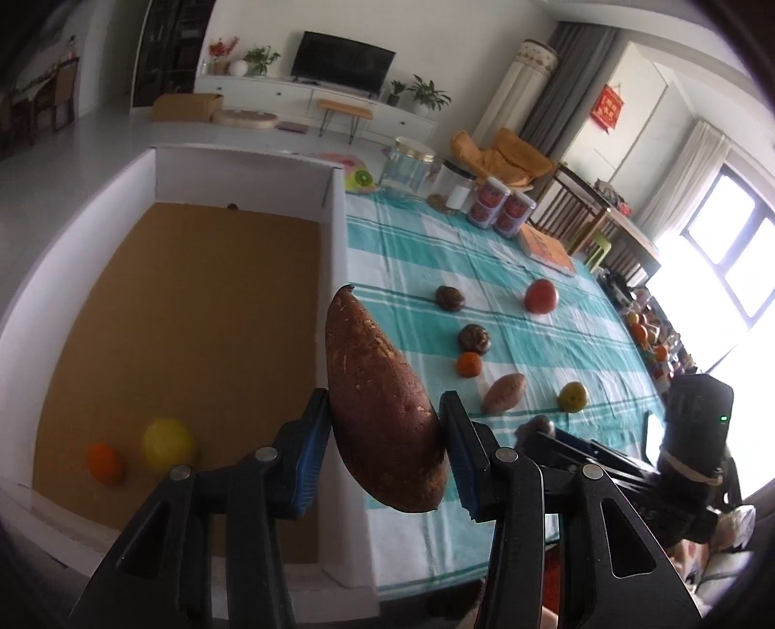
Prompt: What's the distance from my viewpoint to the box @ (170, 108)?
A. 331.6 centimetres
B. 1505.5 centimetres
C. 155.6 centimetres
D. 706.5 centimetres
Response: C

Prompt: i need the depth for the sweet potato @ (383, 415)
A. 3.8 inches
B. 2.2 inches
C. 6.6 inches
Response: A

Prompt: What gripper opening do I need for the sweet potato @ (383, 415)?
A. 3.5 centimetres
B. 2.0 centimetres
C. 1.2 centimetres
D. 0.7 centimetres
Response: A

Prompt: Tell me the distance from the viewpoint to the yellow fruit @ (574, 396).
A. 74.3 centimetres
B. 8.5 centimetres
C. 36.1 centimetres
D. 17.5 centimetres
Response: C

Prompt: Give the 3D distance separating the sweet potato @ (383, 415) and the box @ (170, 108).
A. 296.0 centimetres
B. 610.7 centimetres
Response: A

